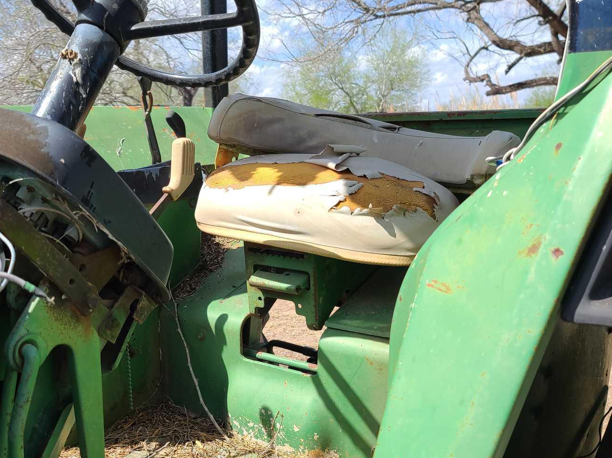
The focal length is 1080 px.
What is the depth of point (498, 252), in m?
0.90
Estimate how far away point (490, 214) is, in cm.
92.0
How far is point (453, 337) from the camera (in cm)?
90.3
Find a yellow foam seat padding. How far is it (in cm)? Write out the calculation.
Position in the image: (325, 204)
Edge pixels: (199, 197), (447, 213)
Size in the image = √((447 − 199)² + (213 − 197)²) = 249 px
Actual size ≈ 38.1 cm
Distance = focal length × actual size / size in the image = 1080 × 38.1 / 249 = 165.3 cm
